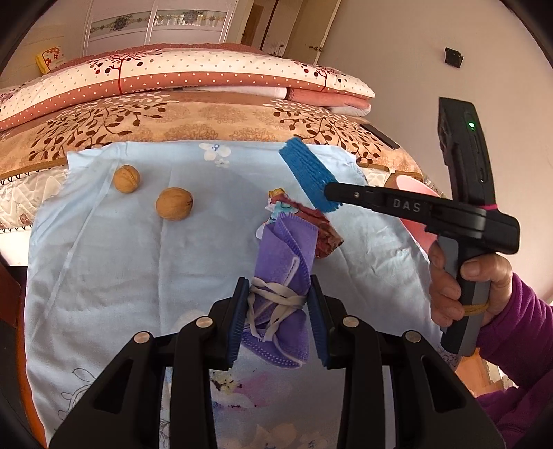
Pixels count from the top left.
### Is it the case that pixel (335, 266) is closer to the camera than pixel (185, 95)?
Yes

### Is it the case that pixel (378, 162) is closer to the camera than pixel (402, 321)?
No

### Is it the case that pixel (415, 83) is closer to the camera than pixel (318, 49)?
Yes

